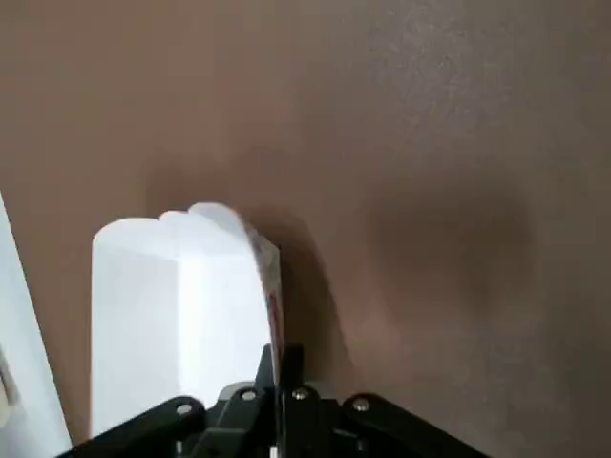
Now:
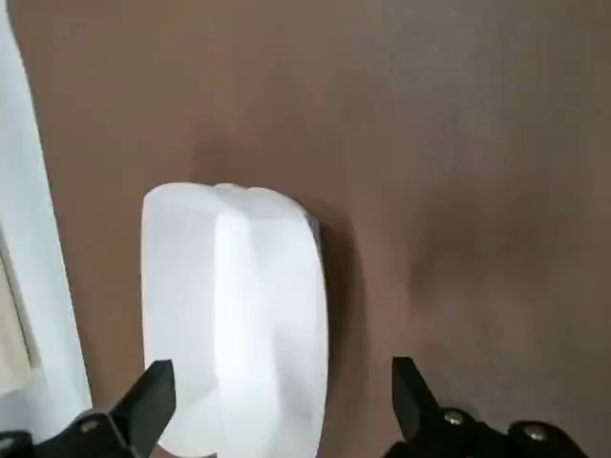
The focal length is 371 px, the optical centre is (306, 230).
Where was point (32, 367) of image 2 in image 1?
[11, 405]
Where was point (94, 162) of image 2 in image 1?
[47, 190]
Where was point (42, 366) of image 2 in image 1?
[22, 404]
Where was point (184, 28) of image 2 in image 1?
[121, 38]
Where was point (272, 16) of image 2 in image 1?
[209, 18]
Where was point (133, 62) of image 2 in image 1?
[73, 80]
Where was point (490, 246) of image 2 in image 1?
[467, 265]
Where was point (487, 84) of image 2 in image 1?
[449, 78]
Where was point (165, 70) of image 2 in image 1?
[106, 86]
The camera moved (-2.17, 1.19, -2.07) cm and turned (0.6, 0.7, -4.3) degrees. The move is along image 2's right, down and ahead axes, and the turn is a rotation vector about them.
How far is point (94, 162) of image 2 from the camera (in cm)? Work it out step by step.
Same point in image 1: (47, 190)
Lens distortion: small
Without the rotation = (47, 190) rotated by (-0.6, -0.7, 4.3) degrees = (44, 174)
Disparity in x = 44 - 94 = -50 px
Pixels from centre = 44 - 306 = -262 px
Depth = (focal length * move right - pixels from centre * move ahead) / disparity = (371 * (-2.17) - (-262) * (-2.07)) / (-50) = (-805.07 - 542.34) / (-50) = -1347.41 / (-50) = 26.9 cm
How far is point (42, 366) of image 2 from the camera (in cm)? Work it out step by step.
Same point in image 1: (22, 404)
Lens distortion: small
Without the rotation = (22, 404) rotated by (-0.6, -0.7, 4.3) degrees = (1, 388)
Disparity in x = 1 - 42 = -41 px
Pixels from centre = 1 - 306 = -305 px
Depth = (focal length * move right - pixels from centre * move ahead) / disparity = (371 * (-2.17) - (-305) * (-2.07)) / (-41) = (-805.07 - 631.35) / (-41) = -1436.42 / (-41) = 35.0 cm
